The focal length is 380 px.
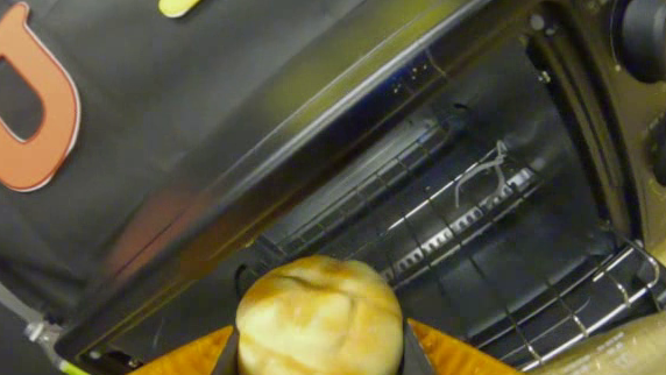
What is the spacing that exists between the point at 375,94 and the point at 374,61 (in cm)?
1.2

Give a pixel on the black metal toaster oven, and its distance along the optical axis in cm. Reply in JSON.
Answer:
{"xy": [381, 106], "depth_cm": 8.9}

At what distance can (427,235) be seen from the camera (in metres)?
0.261

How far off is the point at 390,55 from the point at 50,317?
0.879 meters

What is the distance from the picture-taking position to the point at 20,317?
1.797ft

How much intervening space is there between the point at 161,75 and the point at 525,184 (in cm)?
45.5

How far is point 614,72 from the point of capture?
3.57 inches

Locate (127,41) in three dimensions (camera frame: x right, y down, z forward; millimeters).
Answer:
(-285, -236, 441)

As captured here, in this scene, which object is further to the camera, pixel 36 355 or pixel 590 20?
pixel 36 355

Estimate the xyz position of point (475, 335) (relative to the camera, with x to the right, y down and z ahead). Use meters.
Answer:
(0.082, 0.097, 0.192)

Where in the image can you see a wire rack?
[555,299]

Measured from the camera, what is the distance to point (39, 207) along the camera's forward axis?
50.6cm

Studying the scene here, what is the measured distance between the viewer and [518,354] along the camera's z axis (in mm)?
168

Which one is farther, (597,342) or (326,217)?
(326,217)

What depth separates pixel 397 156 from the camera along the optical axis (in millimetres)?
336

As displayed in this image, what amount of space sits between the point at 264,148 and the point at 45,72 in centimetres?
58.1

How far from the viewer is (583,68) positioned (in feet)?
0.313

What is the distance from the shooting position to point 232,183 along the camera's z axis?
9.9 cm

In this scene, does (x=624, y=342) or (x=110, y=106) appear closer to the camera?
(x=624, y=342)
